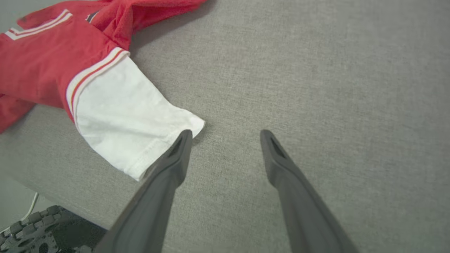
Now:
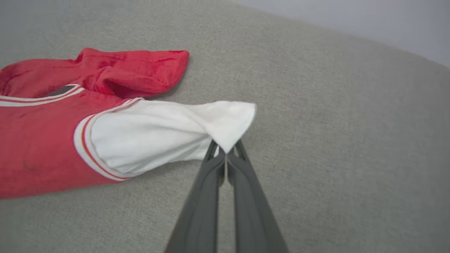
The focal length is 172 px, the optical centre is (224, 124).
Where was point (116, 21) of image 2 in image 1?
out of view
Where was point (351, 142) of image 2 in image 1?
[408, 36]
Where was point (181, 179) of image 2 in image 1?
[233, 83]
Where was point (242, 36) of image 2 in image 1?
out of view
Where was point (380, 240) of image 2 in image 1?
out of view
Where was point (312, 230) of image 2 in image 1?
[386, 117]
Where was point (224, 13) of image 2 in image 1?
out of view
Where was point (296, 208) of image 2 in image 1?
[364, 97]
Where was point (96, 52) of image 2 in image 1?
out of view
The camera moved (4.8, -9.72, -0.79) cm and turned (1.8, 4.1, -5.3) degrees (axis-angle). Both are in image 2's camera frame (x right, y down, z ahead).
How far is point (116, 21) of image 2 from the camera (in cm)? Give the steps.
Match in image 1: out of view, so can't triangulate
Depth ≈ 29.1 cm
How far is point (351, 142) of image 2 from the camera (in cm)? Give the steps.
Match in image 1: (408, 36)
Lens distortion: too large to triangulate
Depth ≈ 20.7 cm
